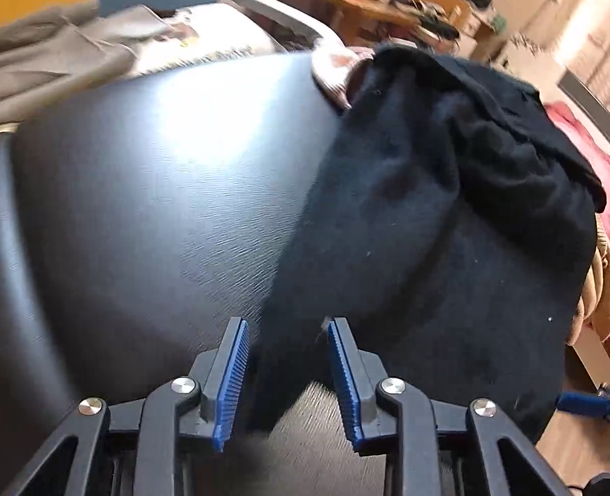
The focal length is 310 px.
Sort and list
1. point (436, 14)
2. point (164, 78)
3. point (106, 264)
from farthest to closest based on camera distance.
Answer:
point (436, 14), point (164, 78), point (106, 264)

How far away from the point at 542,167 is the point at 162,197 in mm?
391

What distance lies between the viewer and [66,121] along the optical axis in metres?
0.210

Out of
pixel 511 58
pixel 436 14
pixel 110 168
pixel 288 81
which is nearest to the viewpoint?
pixel 110 168

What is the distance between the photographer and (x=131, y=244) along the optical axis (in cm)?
16.7

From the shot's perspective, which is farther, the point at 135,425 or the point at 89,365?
the point at 89,365

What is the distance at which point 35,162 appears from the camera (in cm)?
17.1

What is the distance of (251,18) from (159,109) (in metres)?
0.657

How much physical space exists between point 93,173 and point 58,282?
0.091 metres

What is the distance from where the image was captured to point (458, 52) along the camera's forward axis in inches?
61.26

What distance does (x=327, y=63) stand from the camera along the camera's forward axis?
38.5 cm

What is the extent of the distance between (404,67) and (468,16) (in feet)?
6.418

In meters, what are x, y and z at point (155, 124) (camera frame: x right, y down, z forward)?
(-0.135, -0.112, 0.244)

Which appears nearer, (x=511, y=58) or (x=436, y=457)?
(x=436, y=457)

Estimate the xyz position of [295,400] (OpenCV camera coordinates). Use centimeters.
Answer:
(-0.4, 8.0, 14.9)

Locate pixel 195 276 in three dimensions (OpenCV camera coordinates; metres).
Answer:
(-0.063, 0.017, 0.173)

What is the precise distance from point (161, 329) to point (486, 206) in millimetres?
328

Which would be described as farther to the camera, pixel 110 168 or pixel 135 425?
pixel 110 168

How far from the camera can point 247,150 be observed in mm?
257

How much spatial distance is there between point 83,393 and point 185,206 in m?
0.138

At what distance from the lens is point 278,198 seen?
0.231 m

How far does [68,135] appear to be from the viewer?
20.0cm

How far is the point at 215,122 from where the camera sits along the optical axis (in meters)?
0.268
